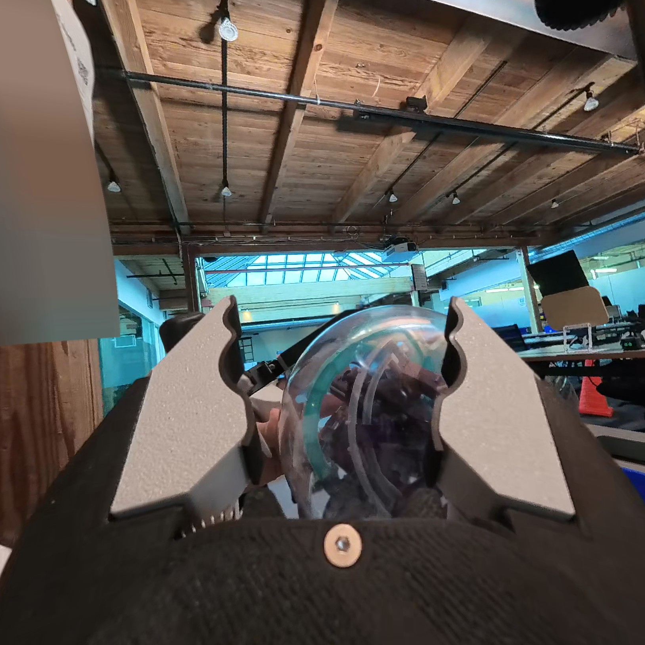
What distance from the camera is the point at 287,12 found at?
7.745 feet

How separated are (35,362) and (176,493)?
0.723 metres

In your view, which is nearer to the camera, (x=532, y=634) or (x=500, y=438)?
(x=532, y=634)

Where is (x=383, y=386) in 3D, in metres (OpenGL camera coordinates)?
(0.033, -0.033, -0.166)

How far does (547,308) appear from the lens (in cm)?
196.6

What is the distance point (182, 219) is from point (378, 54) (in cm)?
335.0

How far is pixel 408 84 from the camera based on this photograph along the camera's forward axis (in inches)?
120.80

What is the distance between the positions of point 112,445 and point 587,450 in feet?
0.333

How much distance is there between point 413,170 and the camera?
15.209ft

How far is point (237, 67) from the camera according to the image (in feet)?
9.060

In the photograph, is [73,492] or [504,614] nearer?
[504,614]

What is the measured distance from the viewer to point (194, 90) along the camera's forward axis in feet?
9.690

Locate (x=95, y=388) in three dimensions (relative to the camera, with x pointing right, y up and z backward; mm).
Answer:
(-485, -143, -729)

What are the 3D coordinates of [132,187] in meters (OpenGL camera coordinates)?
(-2.434, 1.752, -4.343)

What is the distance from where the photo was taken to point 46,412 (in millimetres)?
600

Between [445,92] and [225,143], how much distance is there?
7.534ft

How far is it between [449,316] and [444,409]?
5.2 cm

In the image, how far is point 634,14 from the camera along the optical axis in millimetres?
752

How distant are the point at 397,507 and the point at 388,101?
396.6 cm

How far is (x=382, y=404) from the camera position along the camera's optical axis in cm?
16.3
